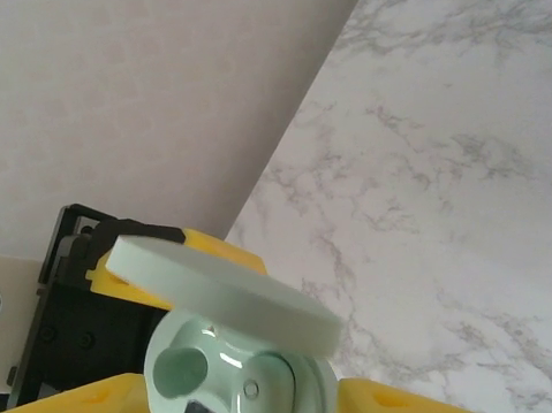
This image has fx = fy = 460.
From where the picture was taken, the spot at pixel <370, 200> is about 53.2 cm away.
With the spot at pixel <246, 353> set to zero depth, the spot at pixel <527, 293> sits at 26.0 cm.
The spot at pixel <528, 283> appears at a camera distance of 37.6 cm.
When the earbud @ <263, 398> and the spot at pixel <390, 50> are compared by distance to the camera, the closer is the earbud @ <263, 398>.
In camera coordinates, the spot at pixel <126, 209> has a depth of 69.1 cm.
